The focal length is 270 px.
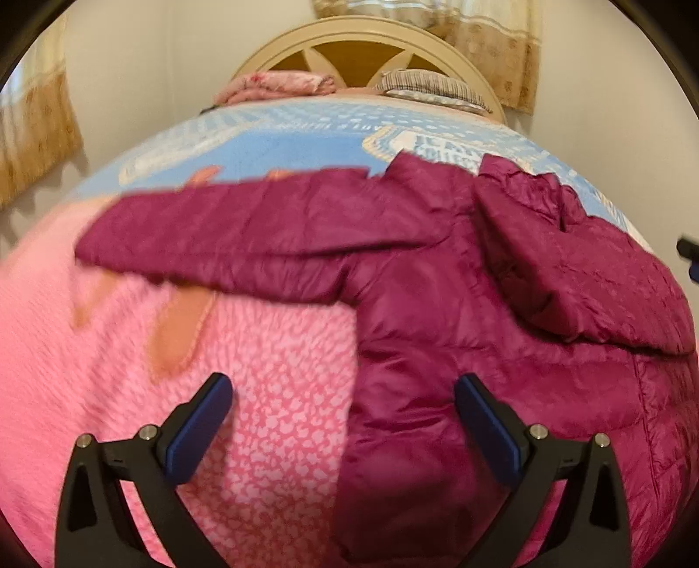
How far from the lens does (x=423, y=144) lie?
400 mm

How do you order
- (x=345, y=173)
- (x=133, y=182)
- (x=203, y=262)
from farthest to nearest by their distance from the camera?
1. (x=133, y=182)
2. (x=345, y=173)
3. (x=203, y=262)

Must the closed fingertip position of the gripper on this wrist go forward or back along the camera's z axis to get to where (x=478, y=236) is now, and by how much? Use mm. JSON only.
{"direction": "forward", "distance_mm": 30}

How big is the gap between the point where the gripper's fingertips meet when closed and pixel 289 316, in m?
0.04

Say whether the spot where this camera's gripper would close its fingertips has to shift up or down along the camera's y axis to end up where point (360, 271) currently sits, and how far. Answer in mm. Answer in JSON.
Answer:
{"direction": "up", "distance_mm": 48}

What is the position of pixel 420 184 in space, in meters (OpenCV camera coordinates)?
(0.064, -0.092, 0.197)

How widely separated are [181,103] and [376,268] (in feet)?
7.39

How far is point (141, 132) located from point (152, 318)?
198.3 cm

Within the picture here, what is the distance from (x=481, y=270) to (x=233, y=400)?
0.503 feet

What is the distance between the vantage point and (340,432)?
102 millimetres

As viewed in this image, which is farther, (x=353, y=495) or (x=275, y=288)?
(x=275, y=288)

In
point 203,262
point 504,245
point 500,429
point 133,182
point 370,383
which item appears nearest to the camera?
point 500,429

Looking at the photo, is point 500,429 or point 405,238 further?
point 405,238

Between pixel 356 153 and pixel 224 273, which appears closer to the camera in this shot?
pixel 224 273

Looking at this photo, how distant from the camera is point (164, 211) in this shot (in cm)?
21.0

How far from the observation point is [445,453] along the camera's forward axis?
0.264 feet

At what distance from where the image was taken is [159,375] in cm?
11.2

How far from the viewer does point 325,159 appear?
0.32m

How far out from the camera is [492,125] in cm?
77.0

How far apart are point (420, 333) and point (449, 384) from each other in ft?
0.08

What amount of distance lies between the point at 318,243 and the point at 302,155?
245 millimetres

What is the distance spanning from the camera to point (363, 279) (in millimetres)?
136

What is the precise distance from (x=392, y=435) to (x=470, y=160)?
444mm

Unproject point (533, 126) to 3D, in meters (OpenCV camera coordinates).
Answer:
(1.308, -1.162, 1.172)

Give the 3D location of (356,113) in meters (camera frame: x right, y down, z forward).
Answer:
(0.040, -0.493, 0.592)

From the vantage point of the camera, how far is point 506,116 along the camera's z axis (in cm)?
120.0

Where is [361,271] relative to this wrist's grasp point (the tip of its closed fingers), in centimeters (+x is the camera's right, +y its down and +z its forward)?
(1.1, -4.8, 0.8)
